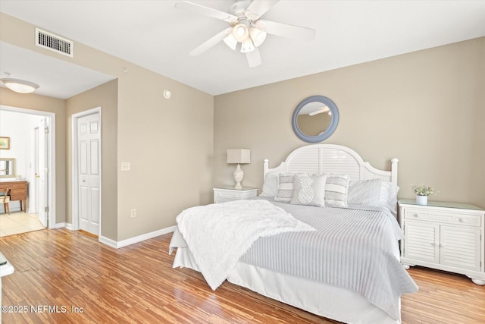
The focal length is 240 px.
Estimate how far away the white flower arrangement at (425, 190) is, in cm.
286.0
